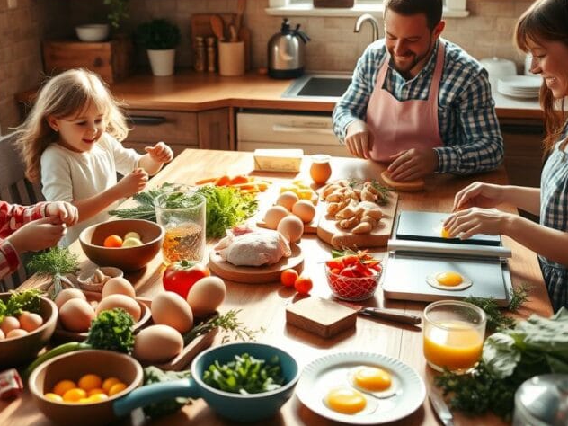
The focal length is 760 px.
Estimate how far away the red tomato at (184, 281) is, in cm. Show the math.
Opposite edges: (162, 275), (209, 275)
Physical span ≈ 9.1 cm
Span in pixels = 209 − 162 = 47 px
Distance from the camera = focal length × physical span / span in pixels = 760 × 9.1 / 47 = 147.1 cm
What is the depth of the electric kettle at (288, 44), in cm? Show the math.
Opposite edges: (286, 18), (286, 78)
Physical span ≈ 28.7 cm
Span in pixels = 78 − 18 = 60 px
Distance from the camera = focal length × physical span / span in pixels = 760 × 28.7 / 60 = 363.5 cm
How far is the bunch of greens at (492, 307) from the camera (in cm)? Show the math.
Opposite edges: (469, 302), (527, 290)
Physical span ≈ 11.2 cm
Span in pixels = √((527 − 469)² + (302 − 290)²) = 59 px
Distance from the camera = focal length × physical span / span in pixels = 760 × 11.2 / 59 = 144.3 cm
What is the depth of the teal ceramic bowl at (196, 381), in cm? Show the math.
Opposite edges: (116, 399), (282, 406)
Physical span ≈ 24.5 cm
Span in pixels = √((282 − 116)² + (406 − 399)²) = 166 px
Distance from the camera = focal length × physical span / span in pixels = 760 × 24.5 / 166 = 112.2 cm
